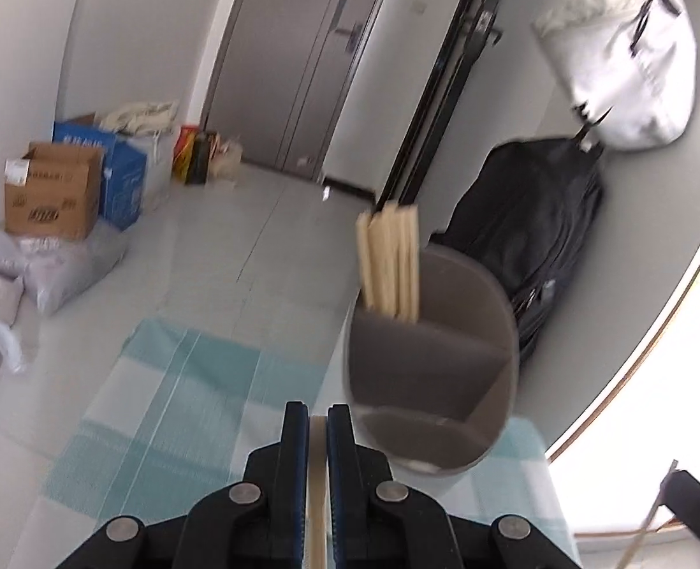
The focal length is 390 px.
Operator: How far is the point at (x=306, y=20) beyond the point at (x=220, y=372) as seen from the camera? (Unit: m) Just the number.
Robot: 1.69
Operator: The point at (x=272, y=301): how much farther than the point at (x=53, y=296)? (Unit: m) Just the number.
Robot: 0.46
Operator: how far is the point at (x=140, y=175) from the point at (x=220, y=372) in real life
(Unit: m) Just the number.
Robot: 1.18
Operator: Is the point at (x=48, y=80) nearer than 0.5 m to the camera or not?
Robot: No.
